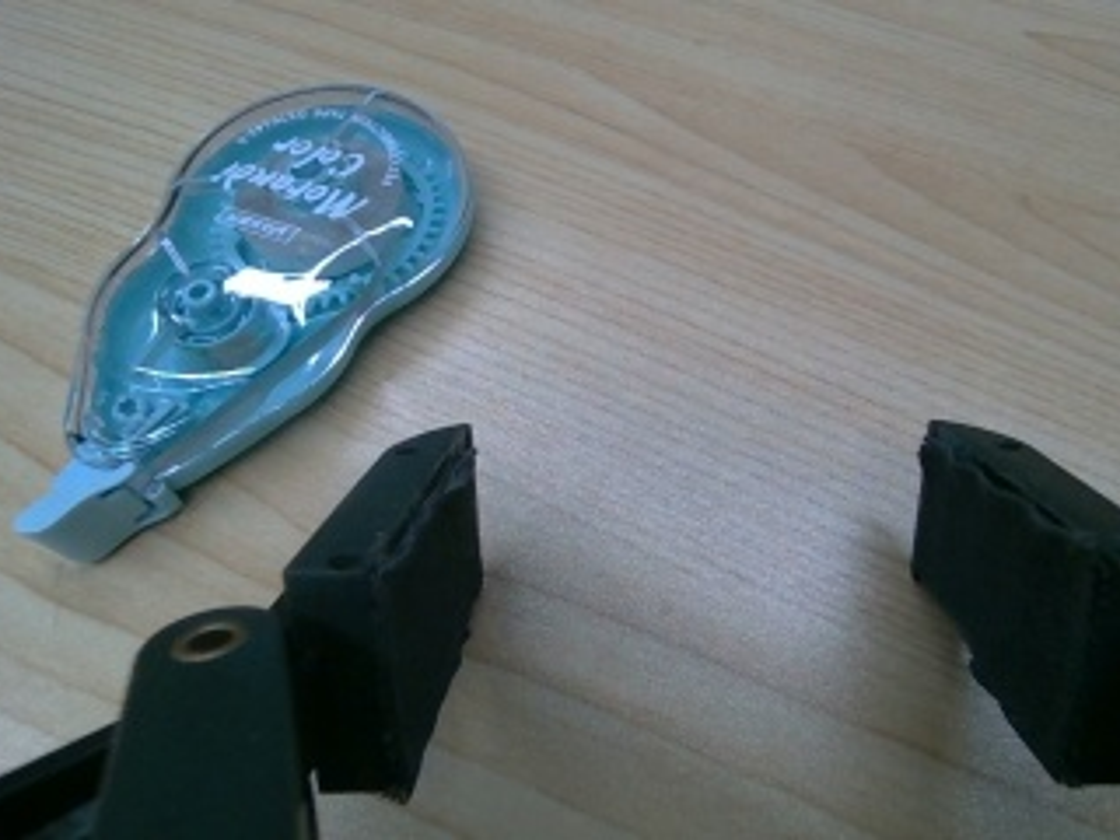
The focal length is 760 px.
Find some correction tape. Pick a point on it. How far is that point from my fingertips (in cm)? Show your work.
Where the fingertips would meet: pixel (692, 463), depth ≈ 11.2 cm
Correction tape: pixel (306, 236), depth ≈ 12.4 cm
Ahead = object depth - fingertip depth = 12.4 - 11.2 = 1.2 cm
Right of the fingertips ≈ -6.2 cm
Down from the fingertips ≈ -3.6 cm
Straight-line distance = √(ahead² + right² + down²) = √(1.2² + (-6.2)² + (-3.6)²) = 7.3 cm
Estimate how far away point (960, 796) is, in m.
0.09
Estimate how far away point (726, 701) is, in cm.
10.0
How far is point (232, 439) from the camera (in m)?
0.11
